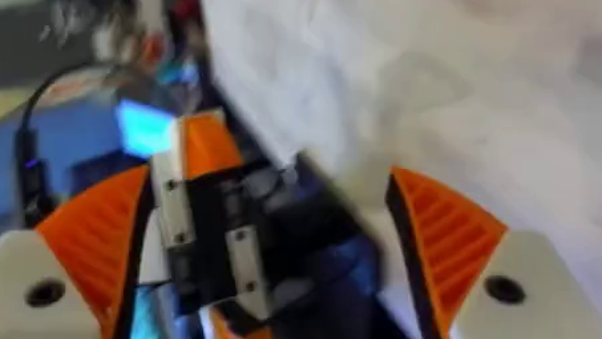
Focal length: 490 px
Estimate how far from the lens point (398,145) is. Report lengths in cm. The depth is 41.9 cm.
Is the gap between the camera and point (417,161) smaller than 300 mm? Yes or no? No
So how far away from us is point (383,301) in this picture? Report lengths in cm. I'd say 54.9 cm.
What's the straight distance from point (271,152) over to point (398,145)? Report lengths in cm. roughly 35.4 cm
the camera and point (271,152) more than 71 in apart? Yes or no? No
